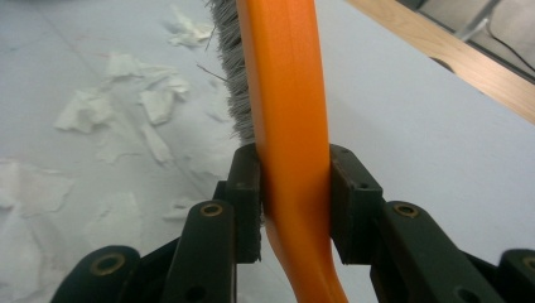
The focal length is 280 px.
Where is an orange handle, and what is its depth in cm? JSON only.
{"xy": [278, 22], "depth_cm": 7.8}
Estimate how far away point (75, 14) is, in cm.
29.6
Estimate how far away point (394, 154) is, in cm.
25.1
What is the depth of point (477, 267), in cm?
6.2
